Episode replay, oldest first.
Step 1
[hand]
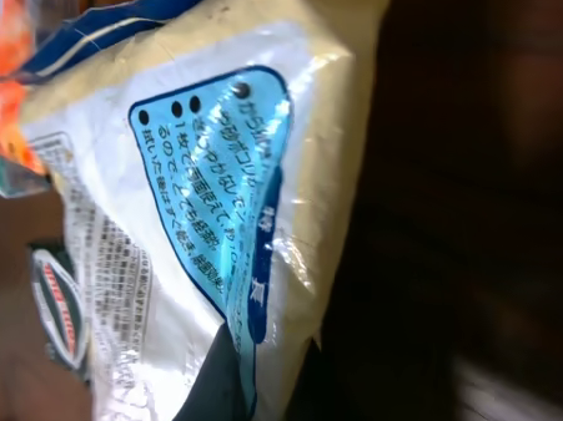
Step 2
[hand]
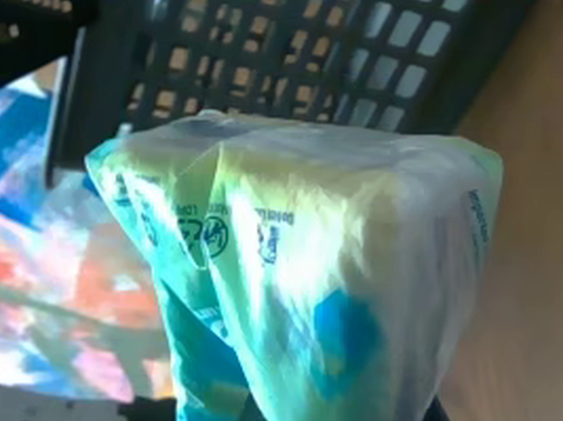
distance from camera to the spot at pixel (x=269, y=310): 74 millimetres
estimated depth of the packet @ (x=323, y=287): 69 millimetres
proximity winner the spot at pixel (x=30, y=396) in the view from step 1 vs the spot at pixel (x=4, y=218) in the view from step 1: the spot at pixel (x=4, y=218) in the view from step 1
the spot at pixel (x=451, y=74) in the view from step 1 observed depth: 79 millimetres
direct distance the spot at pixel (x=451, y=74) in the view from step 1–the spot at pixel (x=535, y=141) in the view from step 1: 19 millimetres
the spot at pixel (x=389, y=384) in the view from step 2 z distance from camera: 70 millimetres
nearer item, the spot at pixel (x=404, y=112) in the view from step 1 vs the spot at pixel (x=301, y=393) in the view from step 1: the spot at pixel (x=301, y=393) in the view from step 1
